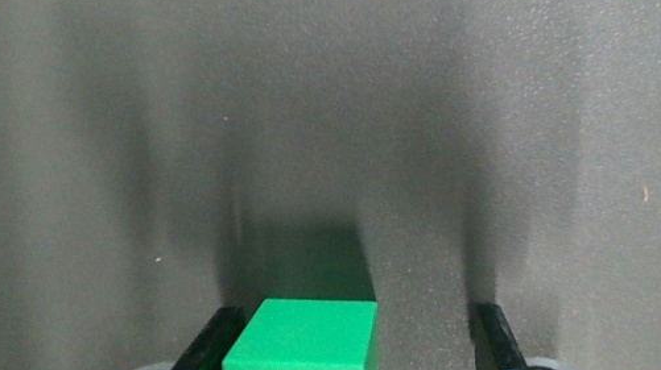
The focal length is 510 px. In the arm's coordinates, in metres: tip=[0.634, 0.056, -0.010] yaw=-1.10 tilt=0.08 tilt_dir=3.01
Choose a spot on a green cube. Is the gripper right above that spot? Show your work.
Green cube: pixel (300, 368)
Spot straight below the gripper: (361, 348)
Offset right in the picture ≈ -0.009 m
Offset up in the picture ≈ 0.017 m (as if seen from straight overhead; perspective puts the point's pixel below the landing spot)
Picture right, in the arm's axes = (cos(yaw), sin(yaw)) = (cos(-1.10), sin(-1.10)) = (0.454, -0.891)
Picture up, in the arm's axes = (-sin(yaw), cos(yaw)) = (0.891, 0.454)
Move = offset right × picture right + offset up × picture up = -0.009 × (0.454, -0.891) + 0.017 × (0.891, 0.454) = (0.011, 0.016) m
New position = tip + move = (0.634, 0.056) + (0.011, 0.016) = (0.645, 0.072) m
Length of the move = √(0.011² + 0.016²) = 0.019 m
Lined up (within 0.02 m)? 0.019 < 0.02, so yes
